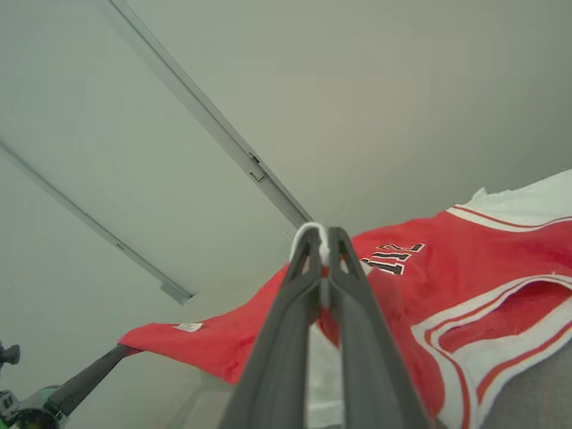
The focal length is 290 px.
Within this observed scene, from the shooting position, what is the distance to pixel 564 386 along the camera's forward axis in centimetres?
14.2

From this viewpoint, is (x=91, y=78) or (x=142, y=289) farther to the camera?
(x=142, y=289)

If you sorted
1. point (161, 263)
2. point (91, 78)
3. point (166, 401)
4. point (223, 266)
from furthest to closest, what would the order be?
point (161, 263), point (223, 266), point (91, 78), point (166, 401)

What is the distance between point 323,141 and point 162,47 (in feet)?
1.20

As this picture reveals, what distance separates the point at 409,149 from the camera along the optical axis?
505mm

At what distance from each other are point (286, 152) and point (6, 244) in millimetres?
993

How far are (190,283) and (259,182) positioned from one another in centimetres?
77.0

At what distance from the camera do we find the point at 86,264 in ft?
3.84

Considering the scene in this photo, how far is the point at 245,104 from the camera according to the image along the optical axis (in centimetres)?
59.8

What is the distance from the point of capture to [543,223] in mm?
226

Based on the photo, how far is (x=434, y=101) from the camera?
43.4 centimetres

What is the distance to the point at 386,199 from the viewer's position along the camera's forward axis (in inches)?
23.60

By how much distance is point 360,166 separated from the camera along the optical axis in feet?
1.89

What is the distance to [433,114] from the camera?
44.8cm

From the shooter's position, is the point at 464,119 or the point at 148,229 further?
the point at 148,229

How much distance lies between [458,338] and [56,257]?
1326 mm

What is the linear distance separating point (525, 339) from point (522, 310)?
23mm

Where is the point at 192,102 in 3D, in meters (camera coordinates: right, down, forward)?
(-0.199, -0.240, 0.651)

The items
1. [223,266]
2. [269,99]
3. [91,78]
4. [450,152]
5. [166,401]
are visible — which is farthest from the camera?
[223,266]

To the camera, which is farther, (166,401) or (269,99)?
(269,99)

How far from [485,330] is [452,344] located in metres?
0.03

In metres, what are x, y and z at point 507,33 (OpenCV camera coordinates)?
(0.281, -0.232, 0.339)

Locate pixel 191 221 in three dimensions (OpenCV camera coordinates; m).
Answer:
(-0.298, 0.024, 0.968)
